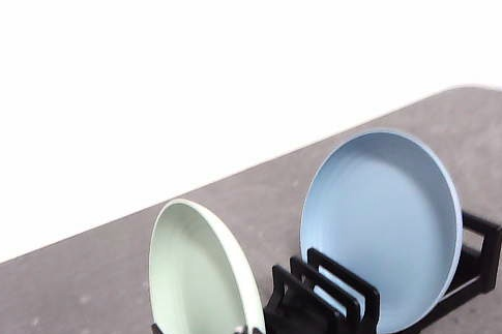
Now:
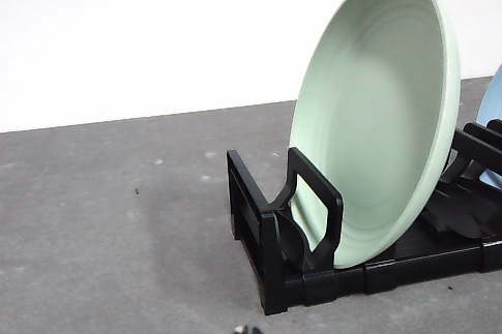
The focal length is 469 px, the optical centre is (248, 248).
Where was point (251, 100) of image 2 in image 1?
[113, 215]
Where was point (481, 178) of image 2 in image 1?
[314, 291]
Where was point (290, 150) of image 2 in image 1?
[153, 325]
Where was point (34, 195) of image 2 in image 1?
out of view
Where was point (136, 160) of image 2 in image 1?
[12, 325]
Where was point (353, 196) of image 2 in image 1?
out of view
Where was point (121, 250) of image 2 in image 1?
out of view
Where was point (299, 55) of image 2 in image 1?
[147, 167]
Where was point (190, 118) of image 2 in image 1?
[58, 251]
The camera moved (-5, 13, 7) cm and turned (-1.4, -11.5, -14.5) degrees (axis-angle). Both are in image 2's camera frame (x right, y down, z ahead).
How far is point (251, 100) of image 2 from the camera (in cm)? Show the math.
Same point in image 1: (113, 215)
Lens distortion: small
Corrected for the turn = (113, 215) rotated by (1.4, 11.5, 14.5) degrees = (223, 185)
Disparity in y = 185 − 100 = 85 px
Pixels from centre = 185 − 248 = -63 px
Depth = (focal length × move down − pixels from centre × move ahead) ÷ disparity = (469 × 13 − (-63) × 7) ÷ 85 = (6097 − (-441)) ÷ 85 = 6538 ÷ 85 = 76.9 cm
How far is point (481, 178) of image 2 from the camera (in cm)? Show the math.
Same point in image 1: (314, 291)
Lens distortion: small
Corrected for the turn = (314, 291) rotated by (1.4, 11.5, 14.5) degrees = (401, 309)
Disparity in y = 309 − 178 = 131 px
Pixels from centre = 309 − 248 = 61 px
Depth = (focal length × move down − pixels from centre × move ahead) ÷ disparity = (469 × 13 − 61 × 7) ÷ 131 = (6097 − 427) ÷ 131 = 5670 ÷ 131 = 43.3 cm
